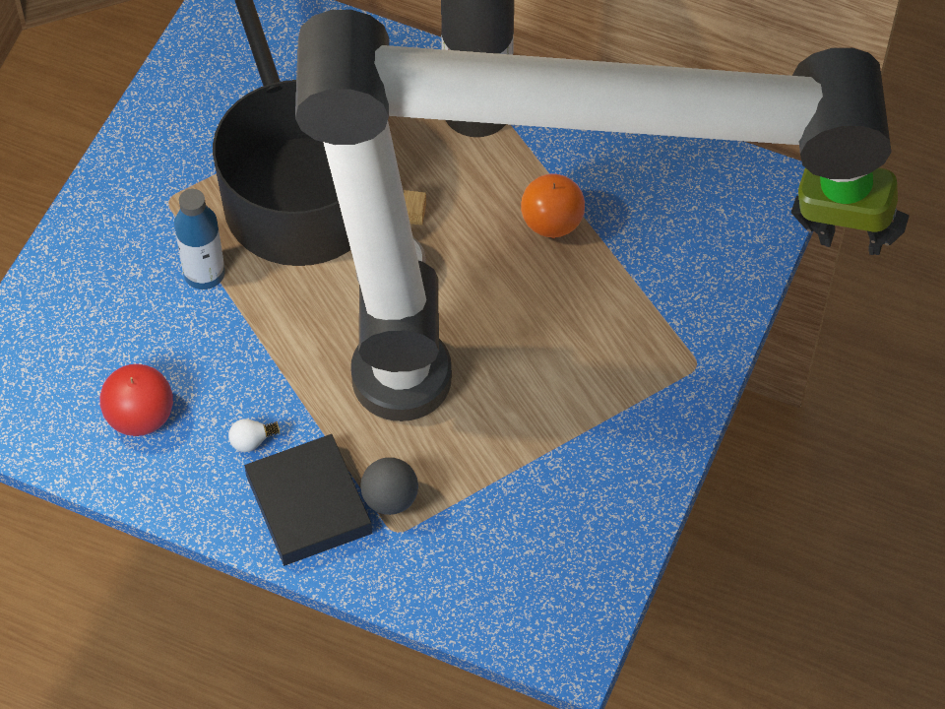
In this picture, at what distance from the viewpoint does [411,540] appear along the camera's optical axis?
266.1 cm

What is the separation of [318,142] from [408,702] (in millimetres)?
872

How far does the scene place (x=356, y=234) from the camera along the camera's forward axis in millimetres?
2464

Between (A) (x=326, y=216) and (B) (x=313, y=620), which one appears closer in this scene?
(A) (x=326, y=216)

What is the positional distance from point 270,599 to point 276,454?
79.5 centimetres

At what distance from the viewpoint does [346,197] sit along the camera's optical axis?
240.7 cm

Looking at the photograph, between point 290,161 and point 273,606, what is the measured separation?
2.598 ft

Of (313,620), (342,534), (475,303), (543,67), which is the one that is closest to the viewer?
(543,67)

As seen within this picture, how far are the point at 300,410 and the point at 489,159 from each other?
428 millimetres

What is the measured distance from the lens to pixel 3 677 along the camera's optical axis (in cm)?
337.3

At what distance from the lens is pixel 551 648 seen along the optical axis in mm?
2591

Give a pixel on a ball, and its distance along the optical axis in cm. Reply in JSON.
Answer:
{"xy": [389, 485], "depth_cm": 262.7}

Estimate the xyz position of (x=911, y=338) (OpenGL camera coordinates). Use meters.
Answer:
(0.689, 0.026, -3.680)

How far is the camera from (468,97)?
2267 millimetres

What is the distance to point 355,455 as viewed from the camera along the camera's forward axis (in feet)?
8.918

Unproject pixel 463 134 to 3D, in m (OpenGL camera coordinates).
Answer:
(-0.012, 0.278, -2.961)

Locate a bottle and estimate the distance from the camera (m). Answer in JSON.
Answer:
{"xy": [199, 241], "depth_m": 2.752}

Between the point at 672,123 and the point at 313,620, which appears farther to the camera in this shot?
the point at 313,620

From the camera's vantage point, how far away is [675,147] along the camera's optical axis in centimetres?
295.3
